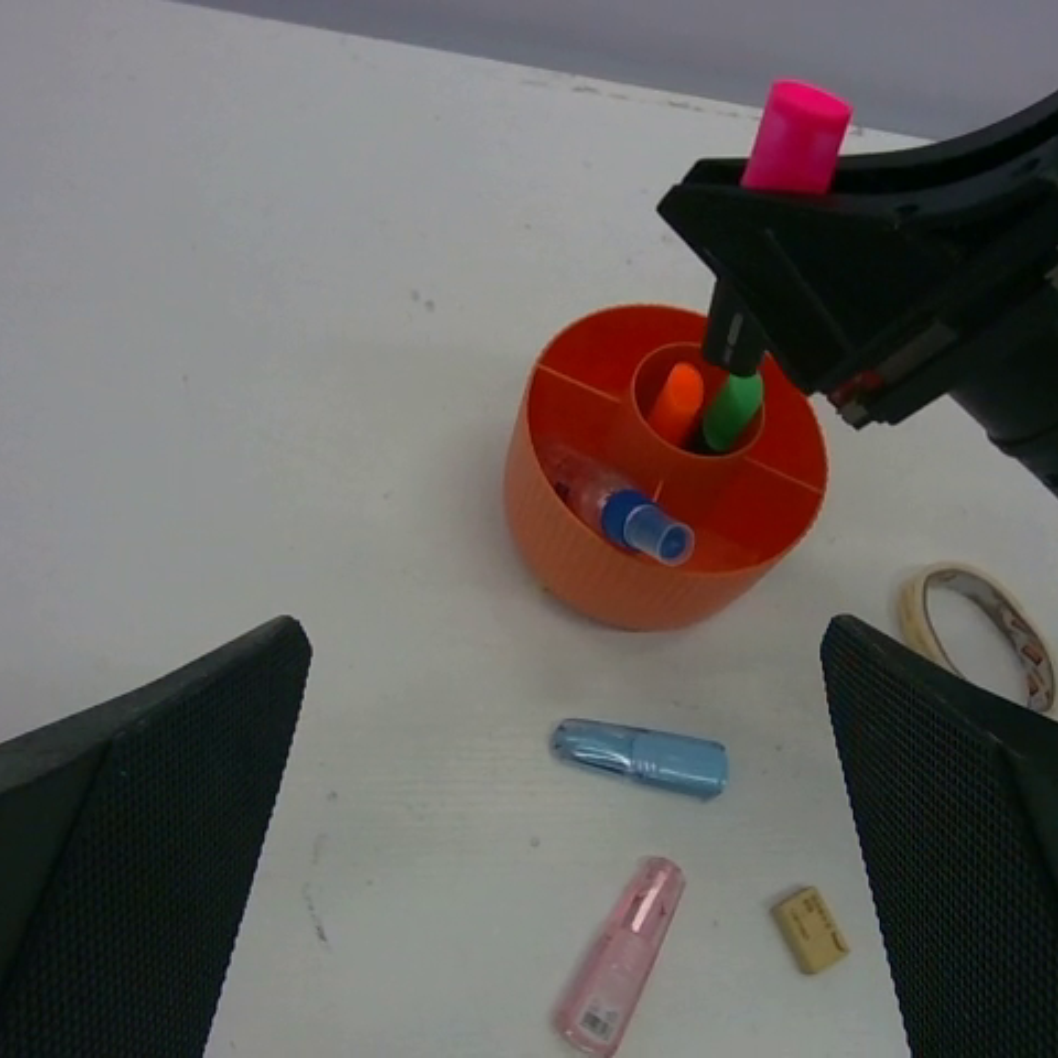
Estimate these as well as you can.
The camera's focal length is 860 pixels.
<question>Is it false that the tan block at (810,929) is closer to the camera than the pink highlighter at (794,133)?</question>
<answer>Yes</answer>
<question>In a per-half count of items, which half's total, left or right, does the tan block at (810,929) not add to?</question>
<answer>Left</answer>
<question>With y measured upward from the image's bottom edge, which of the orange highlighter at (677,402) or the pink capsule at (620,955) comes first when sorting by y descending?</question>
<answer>The orange highlighter</answer>
